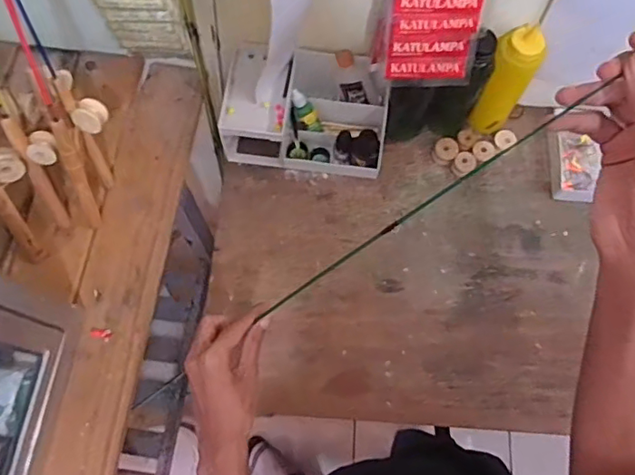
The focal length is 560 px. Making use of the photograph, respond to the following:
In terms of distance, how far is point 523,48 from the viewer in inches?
27.99

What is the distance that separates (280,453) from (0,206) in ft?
3.18

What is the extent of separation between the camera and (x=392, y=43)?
0.66 meters

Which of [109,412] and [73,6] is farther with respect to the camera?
[73,6]

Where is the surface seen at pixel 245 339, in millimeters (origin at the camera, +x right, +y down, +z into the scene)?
(-72, 102, 554)

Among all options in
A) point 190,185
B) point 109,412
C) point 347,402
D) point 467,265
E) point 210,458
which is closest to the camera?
point 210,458

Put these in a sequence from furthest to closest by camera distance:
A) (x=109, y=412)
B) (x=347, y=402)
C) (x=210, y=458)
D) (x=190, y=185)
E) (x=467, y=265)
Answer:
(x=190, y=185), (x=467, y=265), (x=347, y=402), (x=109, y=412), (x=210, y=458)

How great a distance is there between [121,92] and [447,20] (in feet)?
1.49

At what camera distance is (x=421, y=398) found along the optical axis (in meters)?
0.73

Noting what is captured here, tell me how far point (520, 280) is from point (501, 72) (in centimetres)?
29.0

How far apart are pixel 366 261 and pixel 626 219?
0.47 metres

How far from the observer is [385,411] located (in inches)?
28.29

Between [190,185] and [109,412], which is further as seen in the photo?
[190,185]

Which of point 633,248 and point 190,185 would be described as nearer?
point 633,248

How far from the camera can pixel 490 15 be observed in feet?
2.29

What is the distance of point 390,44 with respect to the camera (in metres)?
0.67

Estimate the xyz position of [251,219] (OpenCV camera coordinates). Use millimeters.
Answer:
(-95, -26, 805)

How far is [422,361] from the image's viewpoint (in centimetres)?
75.3

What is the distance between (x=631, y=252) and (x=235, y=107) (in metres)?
0.56

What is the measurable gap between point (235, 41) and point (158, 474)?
758 mm

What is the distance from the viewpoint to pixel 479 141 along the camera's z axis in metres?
0.84

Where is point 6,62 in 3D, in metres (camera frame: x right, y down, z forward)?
(-0.328, -0.185, 0.588)

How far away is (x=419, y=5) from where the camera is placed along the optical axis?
61.4 cm
